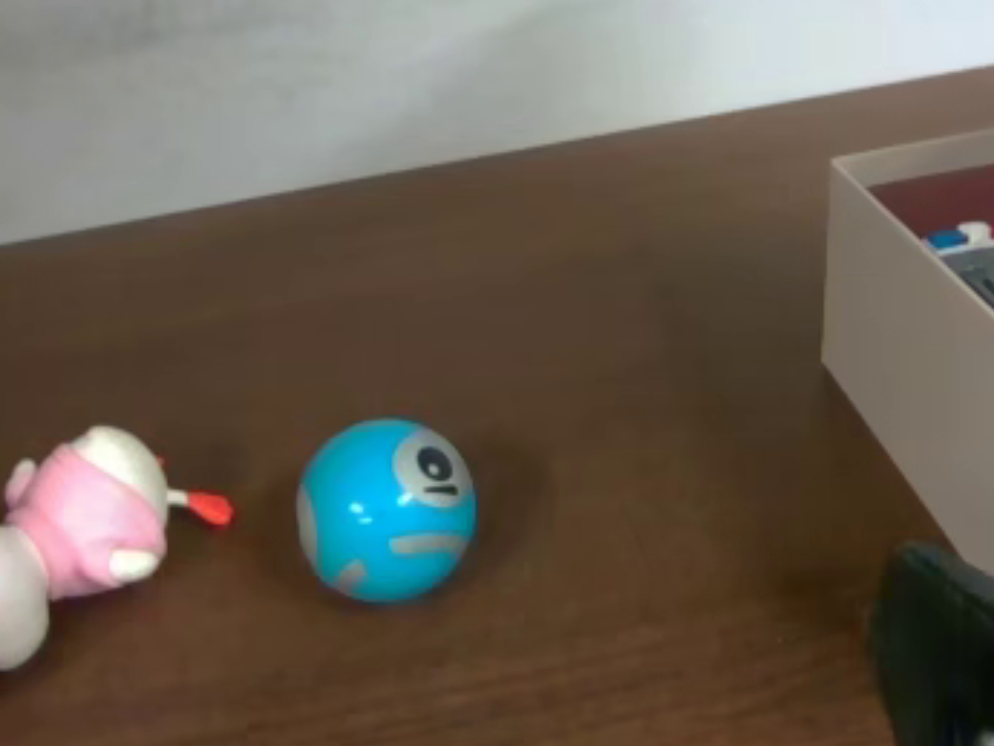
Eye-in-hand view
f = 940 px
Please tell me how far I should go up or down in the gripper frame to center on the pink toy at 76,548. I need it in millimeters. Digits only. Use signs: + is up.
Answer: -155
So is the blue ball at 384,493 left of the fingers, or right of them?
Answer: left
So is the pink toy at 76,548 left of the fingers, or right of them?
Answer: left
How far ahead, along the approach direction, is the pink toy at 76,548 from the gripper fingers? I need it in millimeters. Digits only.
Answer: 174
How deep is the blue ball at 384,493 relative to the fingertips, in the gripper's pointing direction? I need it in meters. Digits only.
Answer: 0.157
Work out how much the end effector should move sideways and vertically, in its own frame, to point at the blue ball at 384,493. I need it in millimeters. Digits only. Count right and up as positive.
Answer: -15, -117
